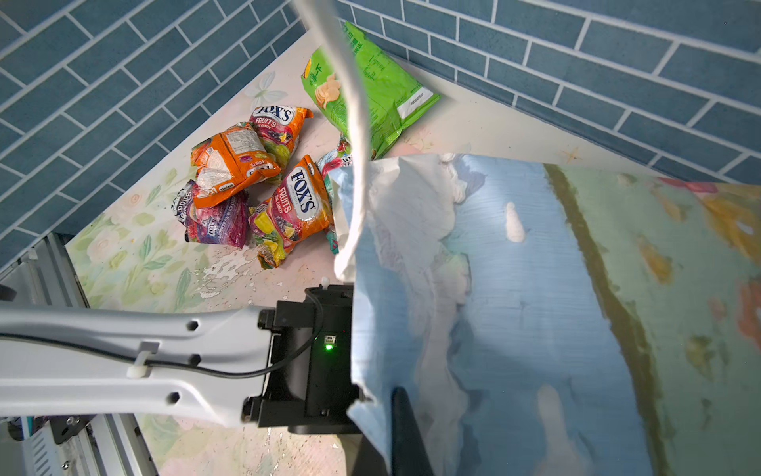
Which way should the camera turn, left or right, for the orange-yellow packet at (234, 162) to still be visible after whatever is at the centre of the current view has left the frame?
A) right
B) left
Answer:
B)
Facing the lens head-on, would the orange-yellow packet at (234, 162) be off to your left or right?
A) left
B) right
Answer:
B)
